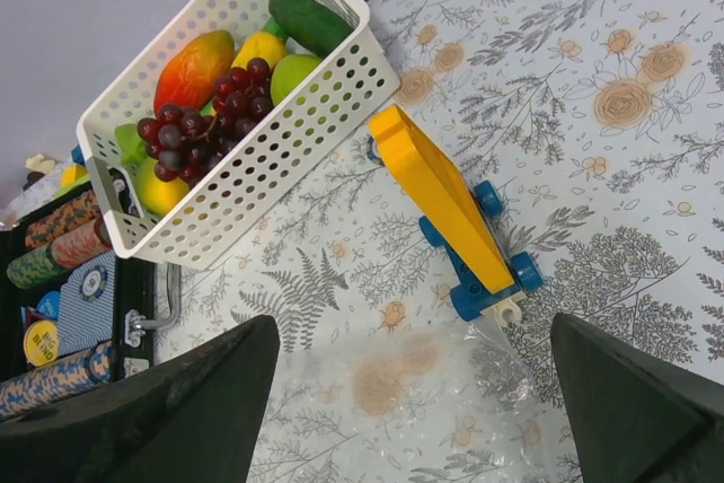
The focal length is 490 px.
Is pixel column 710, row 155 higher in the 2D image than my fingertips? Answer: Yes.
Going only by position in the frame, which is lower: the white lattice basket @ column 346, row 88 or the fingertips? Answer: The fingertips are lower in the frame.
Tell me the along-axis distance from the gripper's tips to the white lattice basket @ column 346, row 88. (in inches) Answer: Estimated 11.7 in.
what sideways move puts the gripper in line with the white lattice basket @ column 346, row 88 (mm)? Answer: Maybe 58 mm to the left.
